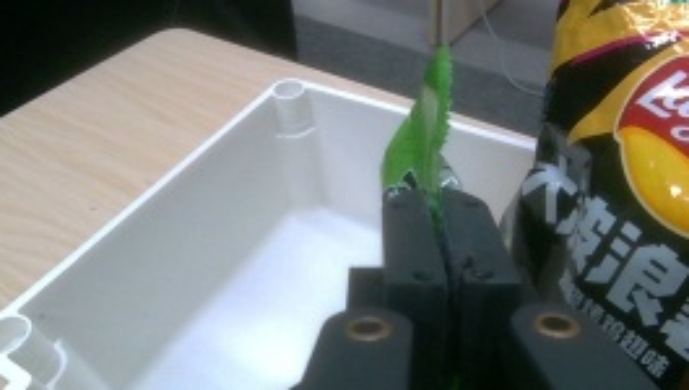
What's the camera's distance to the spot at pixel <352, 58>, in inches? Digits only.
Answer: 66.6
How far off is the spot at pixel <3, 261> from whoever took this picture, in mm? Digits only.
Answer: 341
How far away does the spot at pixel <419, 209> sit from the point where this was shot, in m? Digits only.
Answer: 0.104
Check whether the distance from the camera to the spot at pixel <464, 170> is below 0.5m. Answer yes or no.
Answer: yes
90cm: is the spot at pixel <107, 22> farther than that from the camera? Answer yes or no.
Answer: yes
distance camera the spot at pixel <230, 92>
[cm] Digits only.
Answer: 45.2
